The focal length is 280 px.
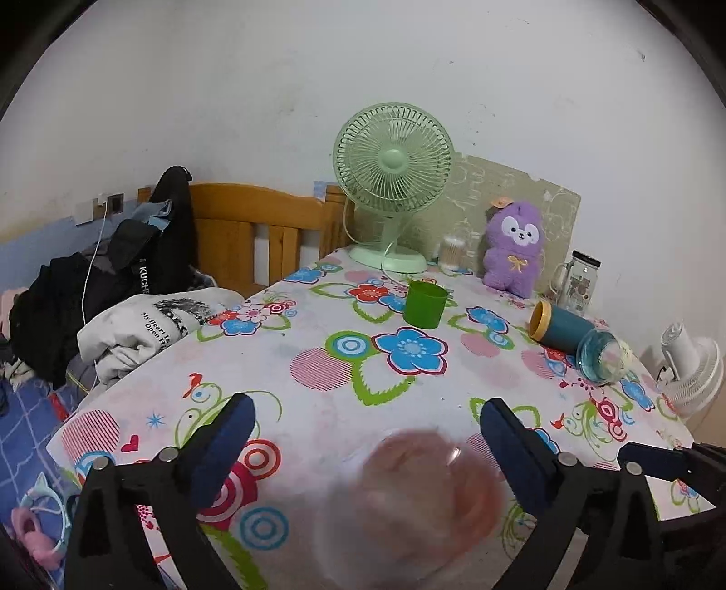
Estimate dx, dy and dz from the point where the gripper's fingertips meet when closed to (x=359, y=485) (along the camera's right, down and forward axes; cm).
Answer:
(-0.3, 6.9, 1.9)

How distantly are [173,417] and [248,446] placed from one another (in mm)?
66

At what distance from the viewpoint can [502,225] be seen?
1.769 ft

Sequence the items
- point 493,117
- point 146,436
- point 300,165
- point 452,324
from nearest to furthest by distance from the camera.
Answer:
point 146,436, point 452,324, point 493,117, point 300,165

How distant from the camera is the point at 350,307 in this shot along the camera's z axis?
14.60 inches

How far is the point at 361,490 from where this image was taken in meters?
0.146

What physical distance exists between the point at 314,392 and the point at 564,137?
0.770 metres

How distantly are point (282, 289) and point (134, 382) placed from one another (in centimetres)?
24.9

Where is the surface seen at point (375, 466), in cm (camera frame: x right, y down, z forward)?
(0.7, 9.8, 16.5)

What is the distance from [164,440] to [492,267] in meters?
0.616

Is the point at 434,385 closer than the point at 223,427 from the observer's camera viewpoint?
No

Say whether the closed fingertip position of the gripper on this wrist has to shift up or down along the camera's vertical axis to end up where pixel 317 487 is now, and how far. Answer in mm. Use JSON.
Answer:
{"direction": "down", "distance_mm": 67}

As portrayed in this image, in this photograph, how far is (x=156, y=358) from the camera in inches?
8.25

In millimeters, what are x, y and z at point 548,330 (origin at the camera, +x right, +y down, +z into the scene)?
(260, 19, 336)

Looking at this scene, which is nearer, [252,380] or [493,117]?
[252,380]

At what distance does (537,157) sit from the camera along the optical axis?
1.642 ft

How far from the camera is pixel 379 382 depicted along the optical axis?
9.58 inches

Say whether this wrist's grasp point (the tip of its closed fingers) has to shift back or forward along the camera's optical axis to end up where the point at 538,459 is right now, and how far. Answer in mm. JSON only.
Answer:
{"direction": "back", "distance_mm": 66}

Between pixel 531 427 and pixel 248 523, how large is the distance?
0.764 ft

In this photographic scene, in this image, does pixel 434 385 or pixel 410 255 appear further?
pixel 410 255

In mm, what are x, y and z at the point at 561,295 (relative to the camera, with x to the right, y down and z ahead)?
(431, -46, 502)

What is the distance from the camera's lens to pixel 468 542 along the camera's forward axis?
115mm

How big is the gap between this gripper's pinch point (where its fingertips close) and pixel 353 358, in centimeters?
14.0

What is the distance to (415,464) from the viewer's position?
0.169 metres

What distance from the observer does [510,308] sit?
0.468m

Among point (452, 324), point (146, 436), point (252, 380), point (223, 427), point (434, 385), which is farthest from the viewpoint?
point (452, 324)

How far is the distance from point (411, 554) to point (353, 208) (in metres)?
0.683
